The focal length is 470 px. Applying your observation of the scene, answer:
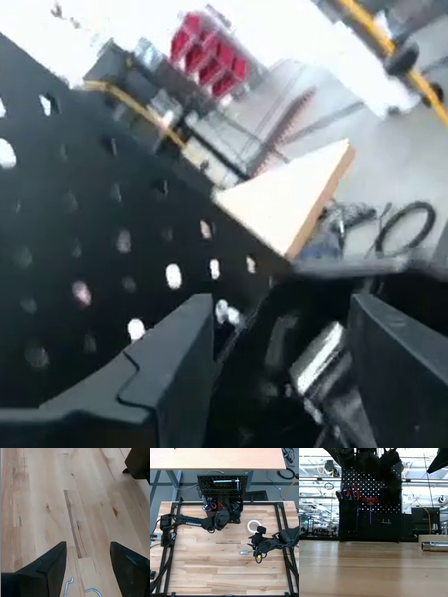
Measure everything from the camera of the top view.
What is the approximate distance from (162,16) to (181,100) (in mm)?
1529

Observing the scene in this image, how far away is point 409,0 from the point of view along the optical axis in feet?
7.472

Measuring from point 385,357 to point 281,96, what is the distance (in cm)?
453.6

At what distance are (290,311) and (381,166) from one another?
2.637 m

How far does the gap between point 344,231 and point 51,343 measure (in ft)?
8.004

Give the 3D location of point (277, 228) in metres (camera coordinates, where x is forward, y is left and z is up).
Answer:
(0.964, -0.111, -0.009)

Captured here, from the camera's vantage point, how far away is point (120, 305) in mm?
181

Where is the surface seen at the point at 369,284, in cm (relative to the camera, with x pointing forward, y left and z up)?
(14.2, -4.5, -1.9)

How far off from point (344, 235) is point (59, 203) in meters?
2.398

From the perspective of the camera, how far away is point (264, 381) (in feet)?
0.595

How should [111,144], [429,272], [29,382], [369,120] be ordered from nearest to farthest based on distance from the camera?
[429,272] → [29,382] → [111,144] → [369,120]

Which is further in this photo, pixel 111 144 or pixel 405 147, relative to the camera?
pixel 405 147

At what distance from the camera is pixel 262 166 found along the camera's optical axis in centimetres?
371.0

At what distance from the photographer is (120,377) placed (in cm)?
6.5

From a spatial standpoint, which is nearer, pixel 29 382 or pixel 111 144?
pixel 29 382

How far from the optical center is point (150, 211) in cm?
19.0

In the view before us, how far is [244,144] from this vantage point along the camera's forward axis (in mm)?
3815

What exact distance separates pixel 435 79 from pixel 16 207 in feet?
9.771

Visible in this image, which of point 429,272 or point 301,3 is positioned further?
point 301,3

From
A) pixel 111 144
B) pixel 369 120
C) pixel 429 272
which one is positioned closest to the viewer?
pixel 429 272

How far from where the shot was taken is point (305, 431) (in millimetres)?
180

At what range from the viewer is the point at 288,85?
14.683 feet

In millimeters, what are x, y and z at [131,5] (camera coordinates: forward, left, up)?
(3713, 715, 1708)
